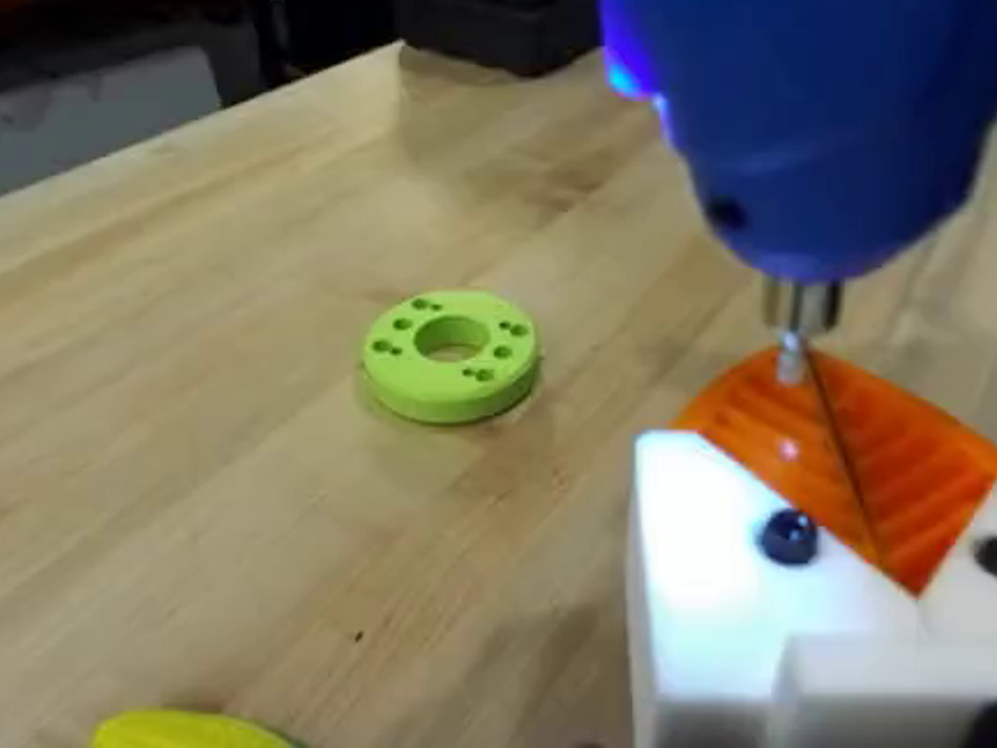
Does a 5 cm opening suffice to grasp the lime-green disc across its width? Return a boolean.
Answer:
False
